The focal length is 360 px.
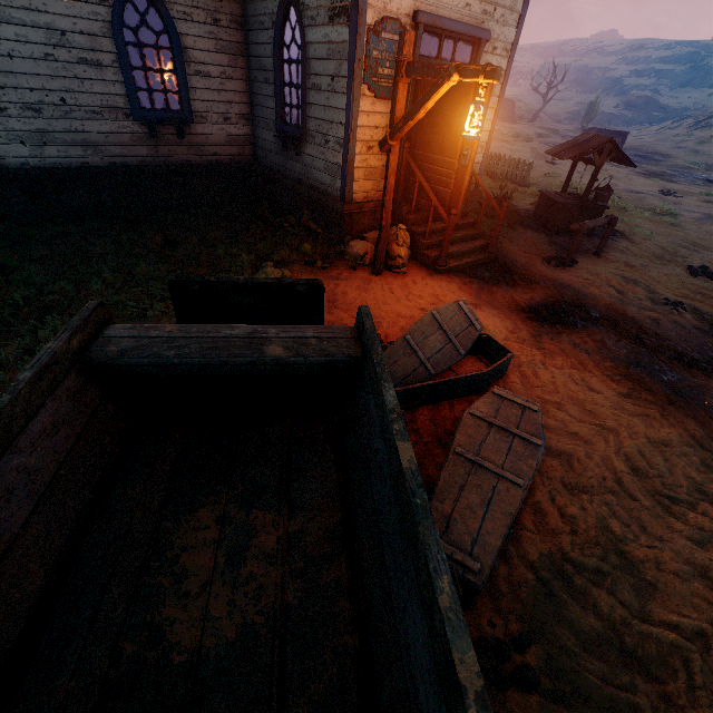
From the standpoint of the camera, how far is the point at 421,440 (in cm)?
356

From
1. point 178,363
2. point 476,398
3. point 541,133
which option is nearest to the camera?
point 178,363

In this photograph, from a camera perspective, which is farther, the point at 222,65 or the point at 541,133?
the point at 541,133

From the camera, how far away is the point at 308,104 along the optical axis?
6738 millimetres

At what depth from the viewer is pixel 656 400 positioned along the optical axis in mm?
4398

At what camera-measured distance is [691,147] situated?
101 ft

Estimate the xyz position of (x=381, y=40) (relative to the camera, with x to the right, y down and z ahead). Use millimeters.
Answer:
(391, -4925, 5559)

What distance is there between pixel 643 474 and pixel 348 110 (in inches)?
255

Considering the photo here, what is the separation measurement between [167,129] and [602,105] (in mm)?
71921

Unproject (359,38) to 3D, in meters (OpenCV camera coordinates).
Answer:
(0.04, -4.77, 5.35)

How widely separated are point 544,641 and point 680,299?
757 centimetres

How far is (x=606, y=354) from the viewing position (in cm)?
514

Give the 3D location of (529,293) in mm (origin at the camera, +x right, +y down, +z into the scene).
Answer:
(3214, -1168, 6613)

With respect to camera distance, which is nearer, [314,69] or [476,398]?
[476,398]

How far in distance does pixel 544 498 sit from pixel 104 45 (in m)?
9.97

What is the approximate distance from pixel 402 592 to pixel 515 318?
5341 mm

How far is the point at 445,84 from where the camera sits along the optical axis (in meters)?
4.30

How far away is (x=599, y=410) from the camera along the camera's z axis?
416 centimetres

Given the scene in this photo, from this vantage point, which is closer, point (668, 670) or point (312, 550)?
point (312, 550)

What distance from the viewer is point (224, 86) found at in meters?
7.95

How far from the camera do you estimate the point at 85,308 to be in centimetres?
199

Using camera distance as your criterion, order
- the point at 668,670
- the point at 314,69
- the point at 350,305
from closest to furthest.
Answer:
the point at 668,670, the point at 350,305, the point at 314,69

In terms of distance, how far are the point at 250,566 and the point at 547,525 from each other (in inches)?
96.4
